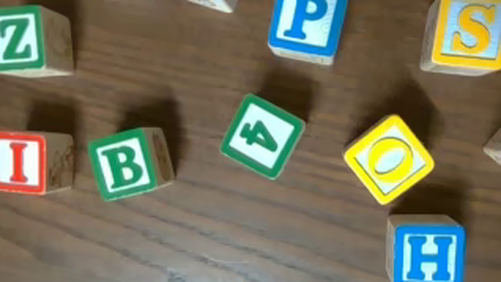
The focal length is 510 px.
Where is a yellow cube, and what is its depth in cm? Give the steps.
Location: (388, 158)
Endpoints: (367, 131), (410, 186)
Span in pixels = sqrt((410 - 367)^2 + (186 - 131)^2) = 70 px
Physical span: about 3.1 cm
Depth = focal length * physical span / span in pixels = 510 * 3.1 / 70 = 22.6 cm
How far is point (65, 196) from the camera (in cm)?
28.7
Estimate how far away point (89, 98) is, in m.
0.275
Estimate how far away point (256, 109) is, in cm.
23.2
